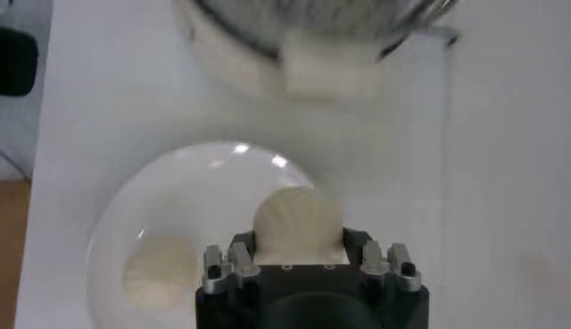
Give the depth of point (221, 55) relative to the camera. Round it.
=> Along the camera's viewing axis, point (221, 55) is 34cm out.
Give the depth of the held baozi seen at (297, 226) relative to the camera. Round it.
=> Along the camera's viewing axis, the held baozi seen at (297, 226) is 22cm out.
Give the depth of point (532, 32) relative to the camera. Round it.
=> Along the camera's viewing axis, point (532, 32) is 58cm out.
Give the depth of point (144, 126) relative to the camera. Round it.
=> Along the camera's viewing axis, point (144, 126) is 37cm out.
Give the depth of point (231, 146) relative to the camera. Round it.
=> Along the camera's viewing axis, point (231, 146) is 38cm out.
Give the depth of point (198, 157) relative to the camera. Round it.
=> Along the camera's viewing axis, point (198, 157) is 37cm out.
